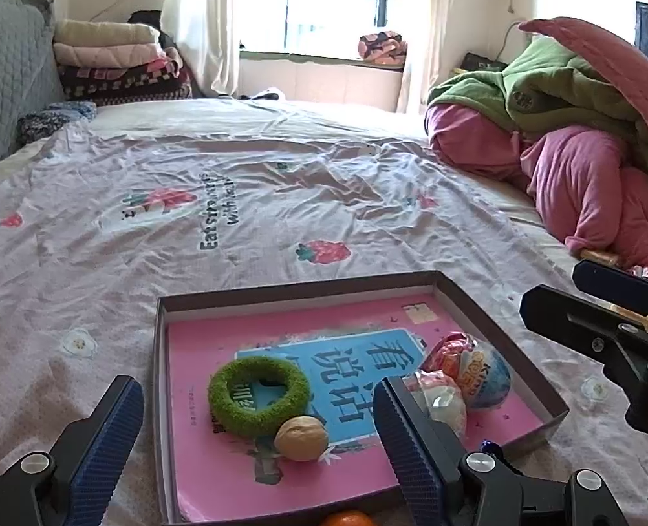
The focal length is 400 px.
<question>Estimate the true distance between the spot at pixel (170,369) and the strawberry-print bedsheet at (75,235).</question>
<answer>278mm</answer>
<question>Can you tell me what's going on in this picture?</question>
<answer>Black gripper jaws are in front of a shallow box holding a walnut, a fuzzy green ring and shiny wrapped items, set on a bed with folded and heaped bedding around it.</answer>
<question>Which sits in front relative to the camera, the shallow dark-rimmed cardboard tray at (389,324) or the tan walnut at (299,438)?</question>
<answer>the tan walnut</answer>
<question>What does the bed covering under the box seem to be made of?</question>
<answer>Thin, wrinkled fabric</answer>
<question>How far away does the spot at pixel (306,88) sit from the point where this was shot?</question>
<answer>2786mm</answer>
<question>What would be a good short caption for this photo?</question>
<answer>Box of small objects on a bed</answer>
